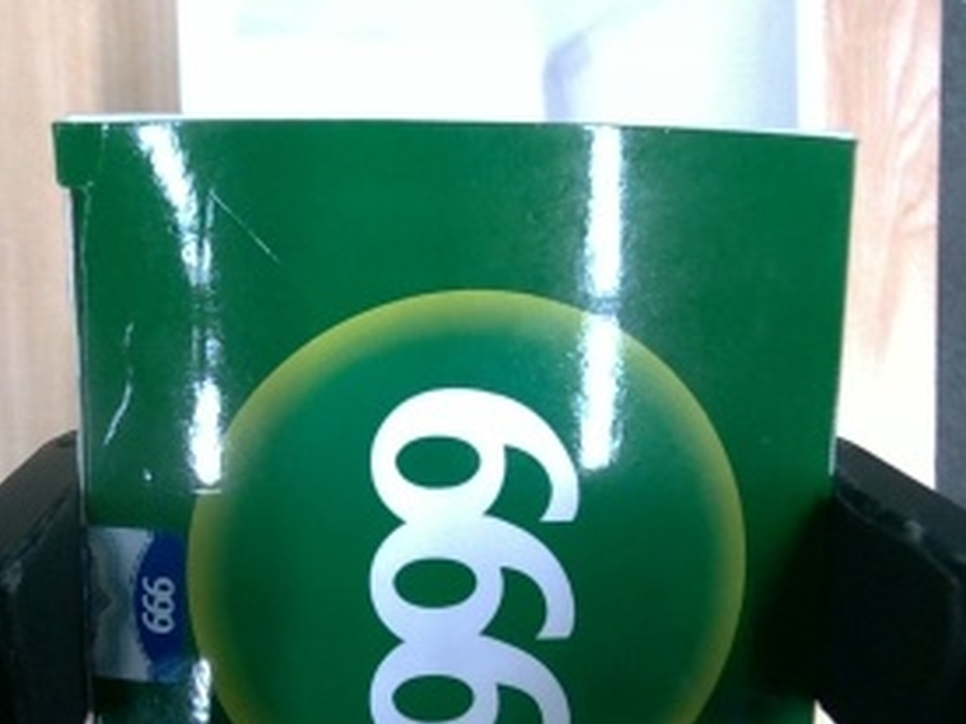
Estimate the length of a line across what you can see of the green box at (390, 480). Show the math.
Real size ≈ 7.6 cm
Edges: (85, 477), (827, 485)
Size in pixels = √((827 − 85)² + (485 − 477)²) = 742 px
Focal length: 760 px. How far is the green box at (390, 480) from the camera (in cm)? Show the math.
Depth = focal length × real size ÷ size in pixels = 760 × 7.6 ÷ 742 = 7.8 cm
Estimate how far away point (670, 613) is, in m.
0.078
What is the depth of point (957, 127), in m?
1.104
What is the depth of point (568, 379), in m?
0.074
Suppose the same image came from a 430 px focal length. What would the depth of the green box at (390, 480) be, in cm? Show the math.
Depth = focal length × real size ÷ size in pixels = 430 × 7.6 ÷ 742 = 4.4 cm
